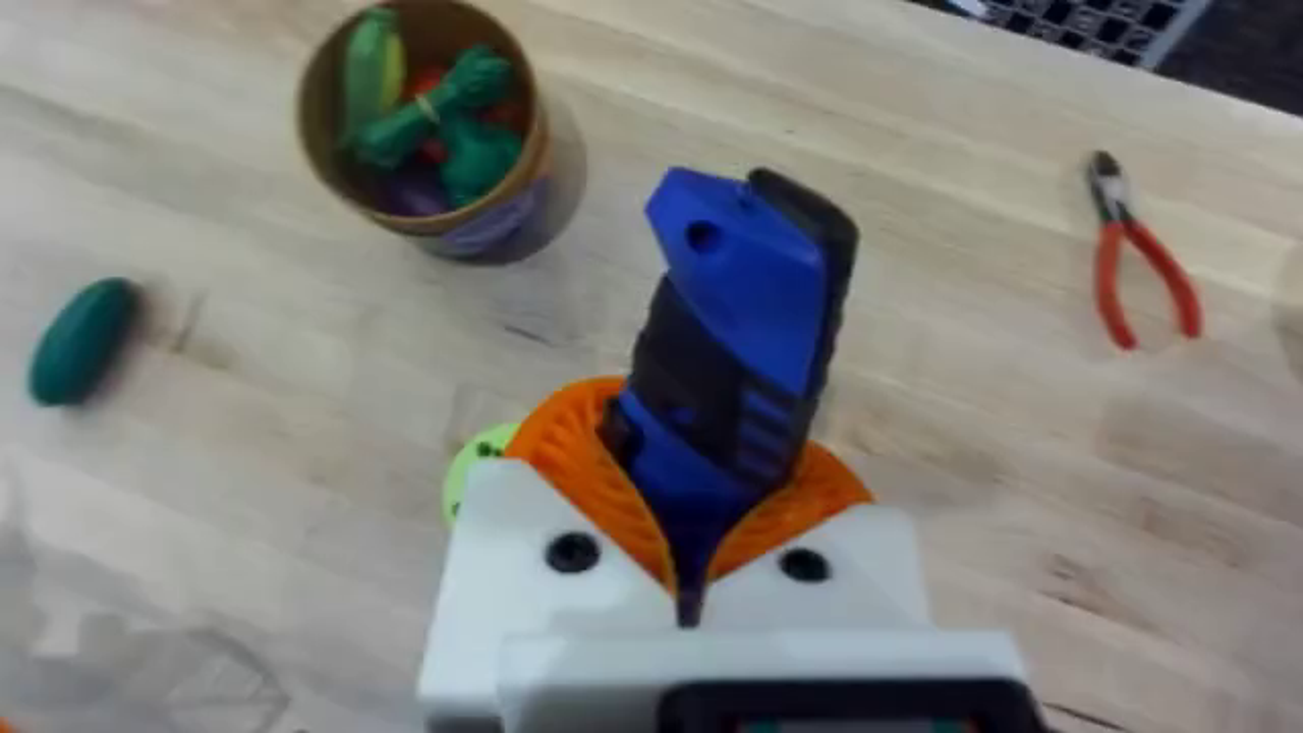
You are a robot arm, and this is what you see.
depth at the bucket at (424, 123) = 16.8 inches
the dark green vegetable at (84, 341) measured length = 3.6 inches
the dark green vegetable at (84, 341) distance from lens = 18.3 inches
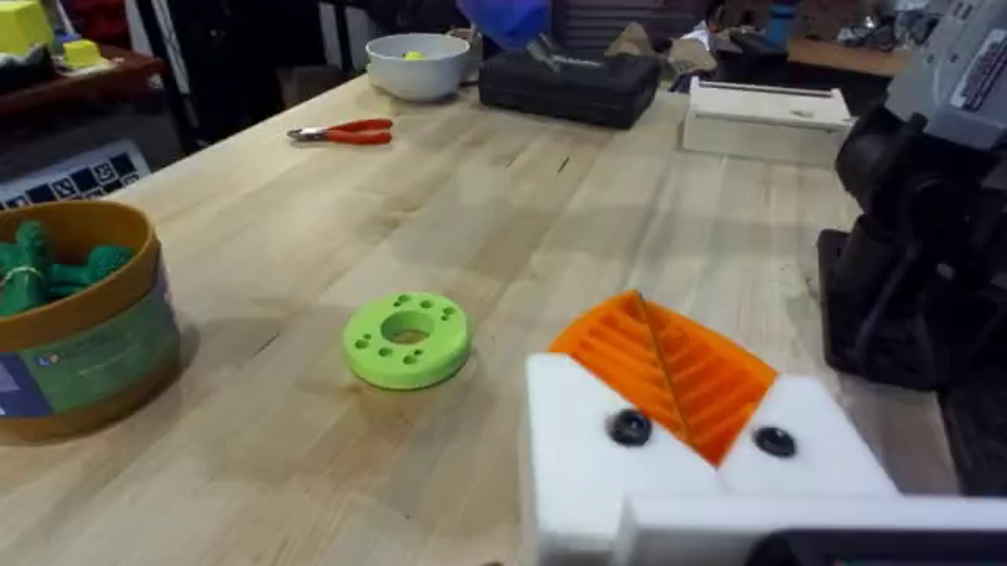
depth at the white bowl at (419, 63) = 30.8 inches
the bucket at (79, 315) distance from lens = 12.2 inches
